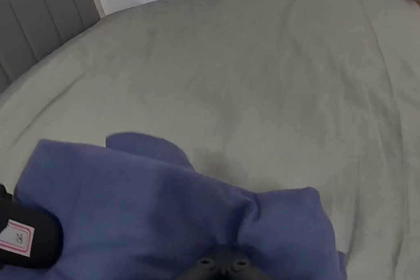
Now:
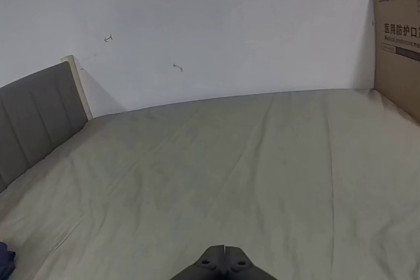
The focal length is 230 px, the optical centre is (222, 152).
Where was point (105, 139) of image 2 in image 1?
[117, 22]
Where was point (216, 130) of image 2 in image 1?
[240, 0]
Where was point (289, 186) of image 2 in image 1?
[325, 30]
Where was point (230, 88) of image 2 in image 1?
out of view
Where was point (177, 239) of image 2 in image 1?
[190, 64]
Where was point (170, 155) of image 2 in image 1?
[187, 17]
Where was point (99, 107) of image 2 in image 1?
[113, 4]
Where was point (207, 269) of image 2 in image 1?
on the gripper
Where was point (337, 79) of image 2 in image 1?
out of view
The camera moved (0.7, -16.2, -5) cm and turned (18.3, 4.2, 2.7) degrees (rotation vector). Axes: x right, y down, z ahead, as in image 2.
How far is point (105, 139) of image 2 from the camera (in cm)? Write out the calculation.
In image 1: (117, 22)
Lens distortion: too large to triangulate
Depth ≈ 81.8 cm
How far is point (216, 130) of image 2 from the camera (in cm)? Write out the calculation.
In image 1: (240, 0)
Lens distortion: too large to triangulate
Depth ≈ 70.8 cm
